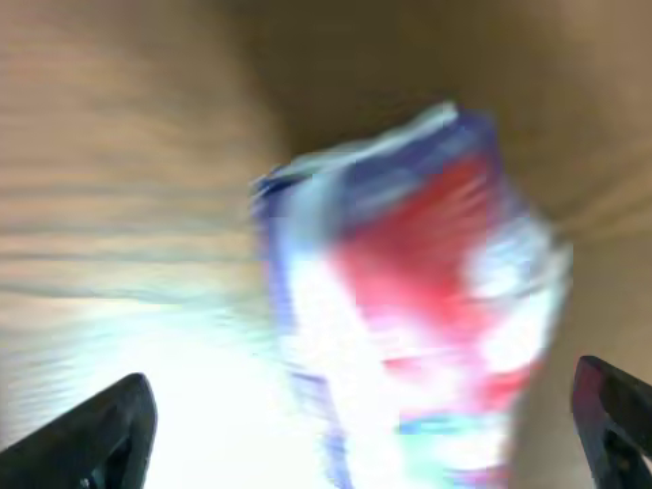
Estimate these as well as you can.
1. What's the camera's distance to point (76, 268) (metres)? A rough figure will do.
0.20 metres
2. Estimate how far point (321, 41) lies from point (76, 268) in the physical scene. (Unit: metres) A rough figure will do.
0.15 metres
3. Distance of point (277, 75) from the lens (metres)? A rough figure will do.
0.21 metres
